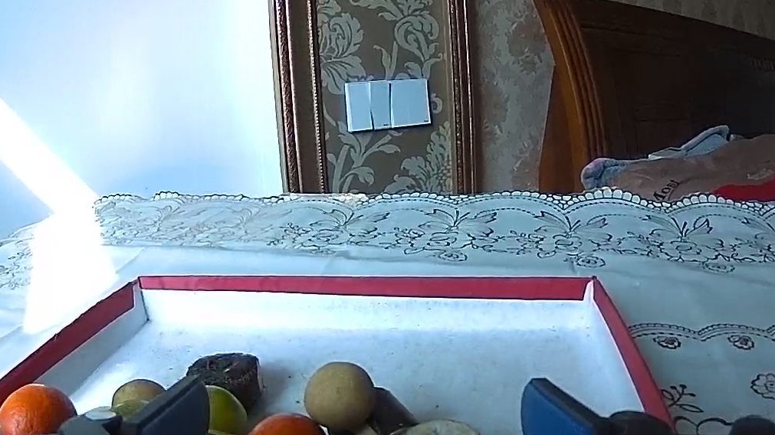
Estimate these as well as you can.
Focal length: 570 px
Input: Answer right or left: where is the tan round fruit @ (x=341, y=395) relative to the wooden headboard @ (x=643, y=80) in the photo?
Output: Left.
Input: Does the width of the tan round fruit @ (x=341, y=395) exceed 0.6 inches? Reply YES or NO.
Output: YES.
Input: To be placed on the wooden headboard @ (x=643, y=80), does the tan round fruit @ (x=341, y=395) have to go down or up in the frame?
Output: Up.
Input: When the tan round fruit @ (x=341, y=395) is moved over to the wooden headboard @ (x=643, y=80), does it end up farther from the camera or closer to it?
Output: Farther.
